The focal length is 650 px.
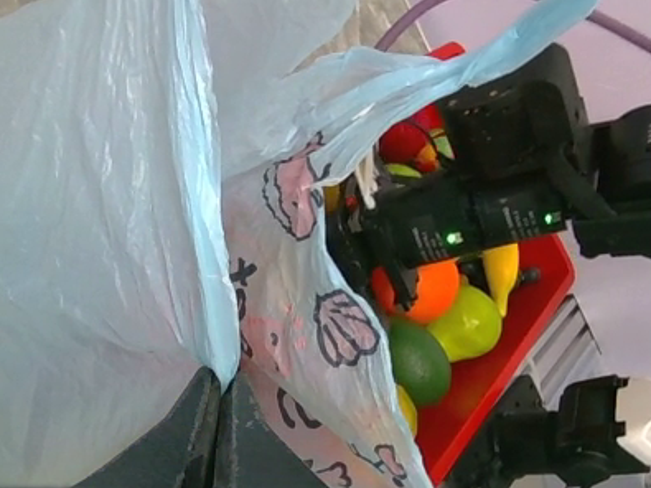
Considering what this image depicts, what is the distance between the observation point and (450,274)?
589 millimetres

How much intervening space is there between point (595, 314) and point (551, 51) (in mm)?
631

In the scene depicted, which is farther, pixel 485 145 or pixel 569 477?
pixel 569 477

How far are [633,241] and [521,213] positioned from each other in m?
0.06

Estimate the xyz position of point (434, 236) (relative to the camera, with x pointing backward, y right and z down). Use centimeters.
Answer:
(-42.5, 6.8, -0.4)

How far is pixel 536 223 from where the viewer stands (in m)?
0.40

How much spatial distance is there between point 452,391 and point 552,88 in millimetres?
322

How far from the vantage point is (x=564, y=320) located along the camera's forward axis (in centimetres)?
87.2

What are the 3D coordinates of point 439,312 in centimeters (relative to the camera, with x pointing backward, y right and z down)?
(-58.4, 10.0, 6.2)

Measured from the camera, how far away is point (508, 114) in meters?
0.36

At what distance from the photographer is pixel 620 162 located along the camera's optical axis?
37.6cm

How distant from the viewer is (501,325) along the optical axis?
0.68 meters

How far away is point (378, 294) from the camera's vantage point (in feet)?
1.51

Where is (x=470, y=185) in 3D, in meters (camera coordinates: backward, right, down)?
(-0.411, 0.087, -0.035)

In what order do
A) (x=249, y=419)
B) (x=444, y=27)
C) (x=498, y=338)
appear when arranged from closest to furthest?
(x=249, y=419)
(x=498, y=338)
(x=444, y=27)

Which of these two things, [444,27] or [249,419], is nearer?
[249,419]

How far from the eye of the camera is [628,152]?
14.75 inches

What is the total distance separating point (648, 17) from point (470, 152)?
48.9cm

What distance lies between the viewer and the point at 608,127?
396 mm

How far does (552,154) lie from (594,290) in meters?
0.58

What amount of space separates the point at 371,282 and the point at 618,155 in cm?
16.3

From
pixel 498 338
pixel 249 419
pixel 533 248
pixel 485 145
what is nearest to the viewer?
pixel 249 419

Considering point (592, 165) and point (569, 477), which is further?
point (569, 477)
